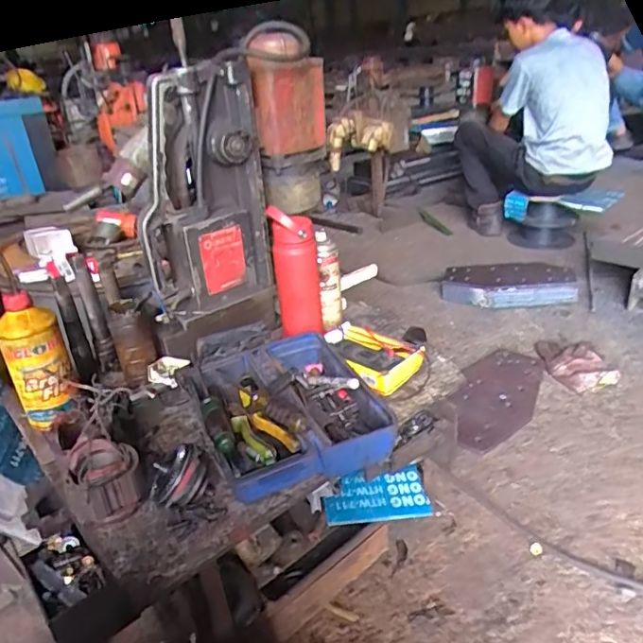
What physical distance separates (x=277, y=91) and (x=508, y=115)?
1547mm

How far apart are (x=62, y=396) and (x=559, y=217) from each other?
2.058 metres

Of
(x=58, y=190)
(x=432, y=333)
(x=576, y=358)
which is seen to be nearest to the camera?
(x=576, y=358)

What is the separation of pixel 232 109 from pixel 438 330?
0.955 metres

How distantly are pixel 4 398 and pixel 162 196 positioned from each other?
48.6cm

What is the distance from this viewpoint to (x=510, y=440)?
1.222 metres

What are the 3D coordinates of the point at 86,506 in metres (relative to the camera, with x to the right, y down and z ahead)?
(-0.289, 0.227, 0.668)

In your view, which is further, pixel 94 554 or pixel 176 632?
pixel 176 632

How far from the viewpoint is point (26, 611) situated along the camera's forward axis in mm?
914

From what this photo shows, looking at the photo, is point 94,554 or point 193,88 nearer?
point 94,554

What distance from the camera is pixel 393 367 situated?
0.895 meters

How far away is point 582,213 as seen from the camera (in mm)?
2230

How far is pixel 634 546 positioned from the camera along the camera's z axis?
96.7 centimetres

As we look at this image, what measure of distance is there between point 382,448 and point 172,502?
0.919 ft

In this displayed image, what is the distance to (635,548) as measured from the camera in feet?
3.157

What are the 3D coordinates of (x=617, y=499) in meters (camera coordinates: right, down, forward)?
(0.575, 0.346, 1.054)

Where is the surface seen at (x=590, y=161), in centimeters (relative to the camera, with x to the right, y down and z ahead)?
(104.8, -62.5, 211.9)

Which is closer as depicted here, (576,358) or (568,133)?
(576,358)

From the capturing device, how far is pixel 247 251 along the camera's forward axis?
3.383 feet

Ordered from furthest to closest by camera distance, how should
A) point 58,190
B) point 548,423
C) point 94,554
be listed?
point 58,190 → point 548,423 → point 94,554

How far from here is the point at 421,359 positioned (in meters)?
0.920

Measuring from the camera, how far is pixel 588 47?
2009mm

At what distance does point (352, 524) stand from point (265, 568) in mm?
167
